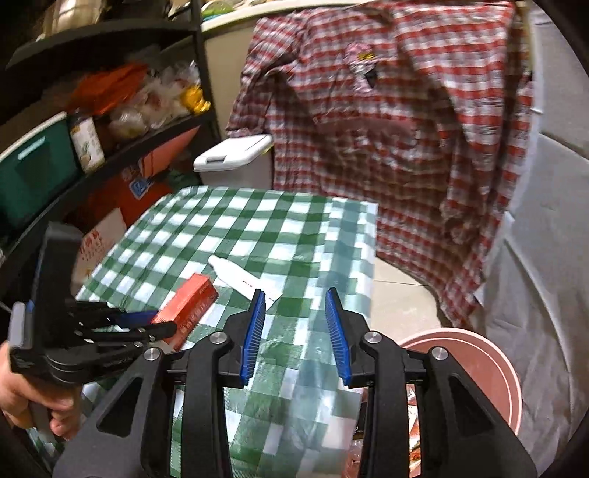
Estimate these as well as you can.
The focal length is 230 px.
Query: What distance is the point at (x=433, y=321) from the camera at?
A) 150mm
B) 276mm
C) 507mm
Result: C) 507mm
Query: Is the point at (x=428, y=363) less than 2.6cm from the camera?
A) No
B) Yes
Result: A) No
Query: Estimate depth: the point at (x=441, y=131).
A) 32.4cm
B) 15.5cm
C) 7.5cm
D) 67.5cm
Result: A) 32.4cm
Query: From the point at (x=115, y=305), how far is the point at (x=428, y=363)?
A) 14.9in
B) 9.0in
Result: A) 14.9in
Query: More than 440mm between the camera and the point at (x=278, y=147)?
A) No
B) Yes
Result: B) Yes
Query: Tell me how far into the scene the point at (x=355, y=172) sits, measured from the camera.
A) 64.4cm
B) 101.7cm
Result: A) 64.4cm
